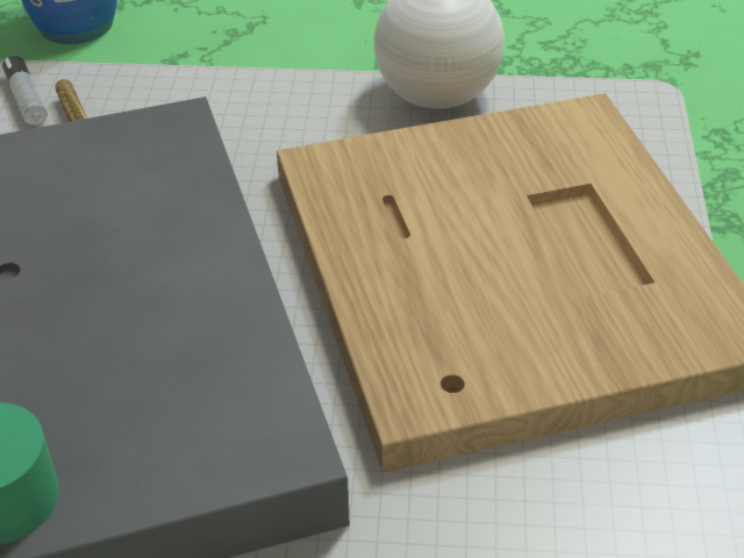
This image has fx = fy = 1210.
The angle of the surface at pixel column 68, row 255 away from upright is 90°.
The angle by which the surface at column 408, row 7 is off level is 36°.
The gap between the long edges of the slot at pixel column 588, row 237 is 0.027 m.
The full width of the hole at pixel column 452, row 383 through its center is 0.008 m.
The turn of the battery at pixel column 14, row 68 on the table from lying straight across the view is 65°.
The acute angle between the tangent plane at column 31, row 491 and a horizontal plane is 90°.
